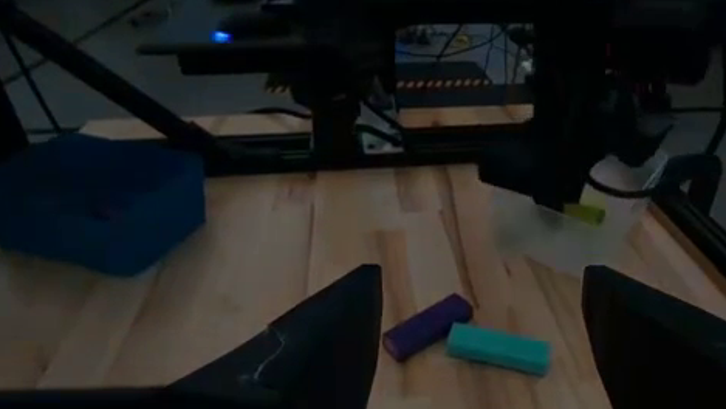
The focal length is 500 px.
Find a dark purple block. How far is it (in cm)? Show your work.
Location: (426, 327)
Endpoints: (387, 350), (470, 303)
Size in pixels = sqrt((470 - 387)^2 + (350 - 303)^2) = 95 px
True size ≈ 7.8 cm
Depth = focal length * true size / size in pixels = 500 * 7.8 / 95 = 41.1 cm
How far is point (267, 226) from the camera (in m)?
0.523
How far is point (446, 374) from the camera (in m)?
0.371
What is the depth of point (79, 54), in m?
0.519
